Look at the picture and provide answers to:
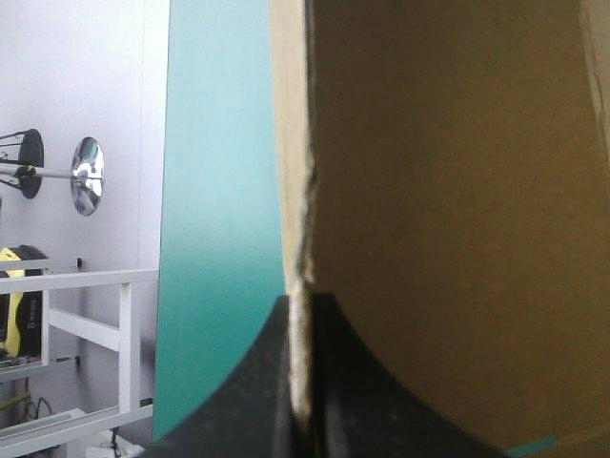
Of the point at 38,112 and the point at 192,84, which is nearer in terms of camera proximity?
the point at 192,84

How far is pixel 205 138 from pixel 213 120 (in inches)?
0.87

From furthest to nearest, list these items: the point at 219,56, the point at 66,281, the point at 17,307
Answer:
the point at 17,307, the point at 66,281, the point at 219,56

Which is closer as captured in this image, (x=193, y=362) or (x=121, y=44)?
(x=193, y=362)

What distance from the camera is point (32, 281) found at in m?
1.640

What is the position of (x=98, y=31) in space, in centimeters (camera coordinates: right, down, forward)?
(-101.6, -87.1, 238.7)

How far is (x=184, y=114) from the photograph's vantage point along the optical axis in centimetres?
51.2

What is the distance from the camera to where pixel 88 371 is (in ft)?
7.477

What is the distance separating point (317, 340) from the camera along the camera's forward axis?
0.094 m

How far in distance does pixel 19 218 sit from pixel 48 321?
0.906m

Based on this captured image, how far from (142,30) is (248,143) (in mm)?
1919

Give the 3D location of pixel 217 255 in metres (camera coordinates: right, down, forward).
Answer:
(-0.081, 0.048, 0.459)

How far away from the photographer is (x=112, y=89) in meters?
2.253

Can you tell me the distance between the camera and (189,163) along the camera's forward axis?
50.1cm

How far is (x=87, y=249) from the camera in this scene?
2.359 metres

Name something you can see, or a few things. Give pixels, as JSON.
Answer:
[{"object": "standing wall", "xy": [448, 191]}]

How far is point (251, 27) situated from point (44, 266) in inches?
91.70

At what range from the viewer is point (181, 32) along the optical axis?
522 millimetres
